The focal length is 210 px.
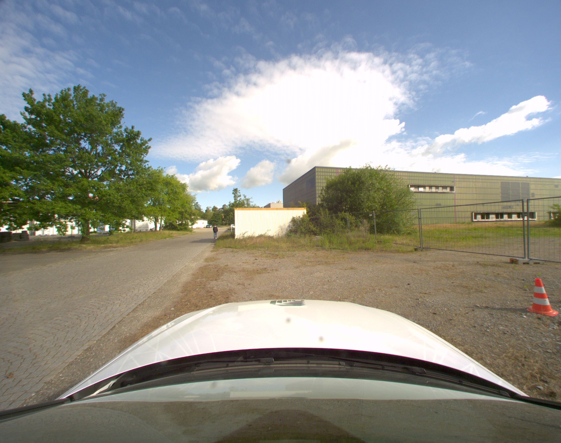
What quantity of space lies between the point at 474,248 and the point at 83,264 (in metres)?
17.3

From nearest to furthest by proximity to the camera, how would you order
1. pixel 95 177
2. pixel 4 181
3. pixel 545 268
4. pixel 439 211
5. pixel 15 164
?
1. pixel 545 268
2. pixel 4 181
3. pixel 15 164
4. pixel 95 177
5. pixel 439 211

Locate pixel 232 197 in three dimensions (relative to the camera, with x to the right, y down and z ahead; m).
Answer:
(-17.97, -7.75, 72.64)

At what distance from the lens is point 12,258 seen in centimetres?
1072

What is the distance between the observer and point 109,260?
31.7 ft

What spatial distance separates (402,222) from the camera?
17790 millimetres

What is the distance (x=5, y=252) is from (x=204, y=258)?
14606mm

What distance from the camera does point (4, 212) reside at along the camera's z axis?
12.9m

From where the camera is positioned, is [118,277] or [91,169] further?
[91,169]

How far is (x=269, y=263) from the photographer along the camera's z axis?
25.5ft

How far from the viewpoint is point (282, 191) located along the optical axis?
5573 cm

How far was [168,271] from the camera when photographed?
6.90m

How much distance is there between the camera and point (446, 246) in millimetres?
10618

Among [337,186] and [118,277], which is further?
[337,186]

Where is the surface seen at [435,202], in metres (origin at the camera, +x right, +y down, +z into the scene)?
(28.36, -3.37, 39.39)

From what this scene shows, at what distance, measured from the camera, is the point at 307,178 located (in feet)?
125

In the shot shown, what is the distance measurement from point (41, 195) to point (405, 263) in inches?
836

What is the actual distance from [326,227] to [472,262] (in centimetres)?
1122

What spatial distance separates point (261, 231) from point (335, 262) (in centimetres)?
1056

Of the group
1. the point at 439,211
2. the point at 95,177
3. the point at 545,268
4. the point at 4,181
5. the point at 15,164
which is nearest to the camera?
the point at 545,268

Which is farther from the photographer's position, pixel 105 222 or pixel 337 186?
pixel 337 186

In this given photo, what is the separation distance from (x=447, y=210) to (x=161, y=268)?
48436 millimetres

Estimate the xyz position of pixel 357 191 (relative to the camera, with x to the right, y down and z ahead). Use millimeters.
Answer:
(6517, -2571, 18808)
